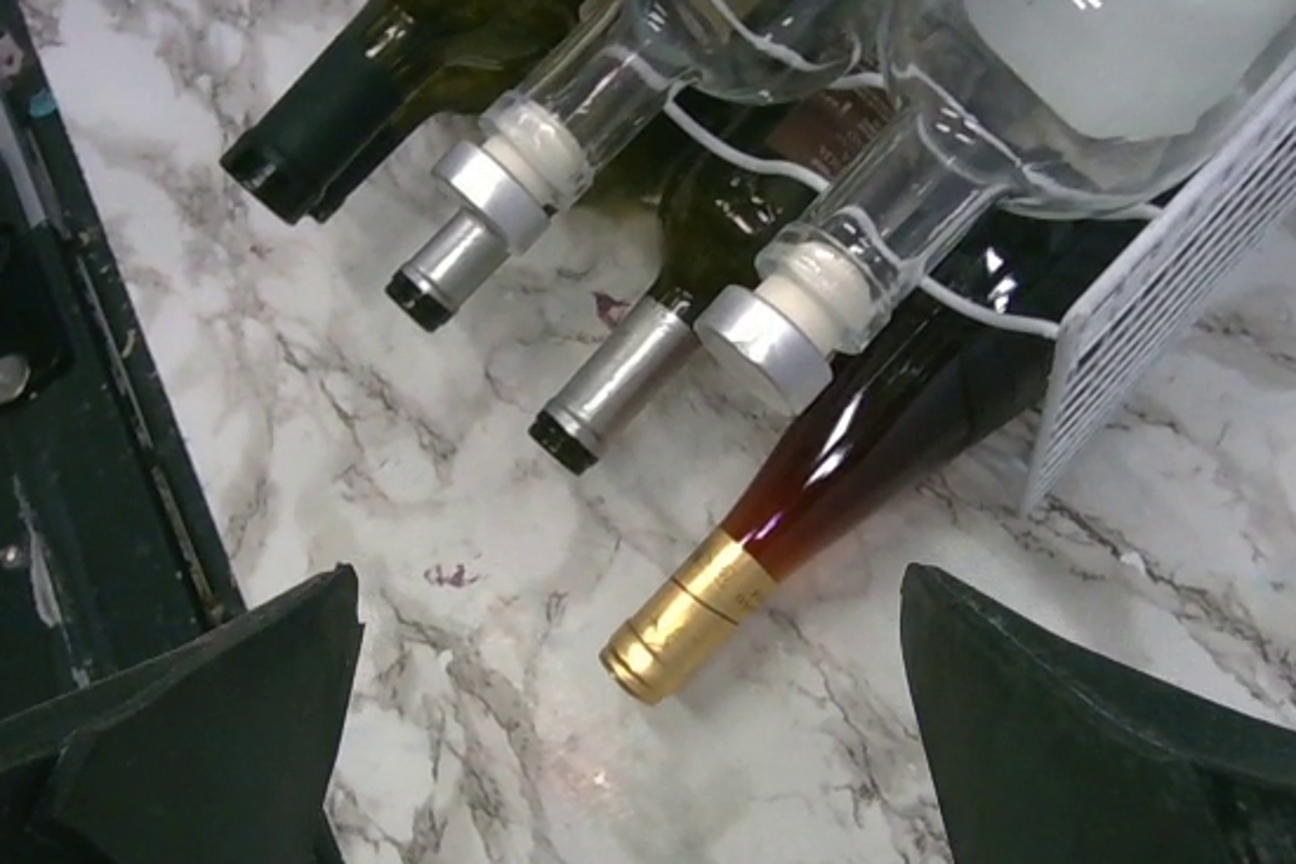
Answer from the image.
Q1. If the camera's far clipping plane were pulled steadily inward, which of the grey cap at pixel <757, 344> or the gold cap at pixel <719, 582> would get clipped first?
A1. the gold cap

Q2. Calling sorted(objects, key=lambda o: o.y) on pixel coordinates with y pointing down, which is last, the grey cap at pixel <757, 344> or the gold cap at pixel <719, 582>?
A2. the gold cap

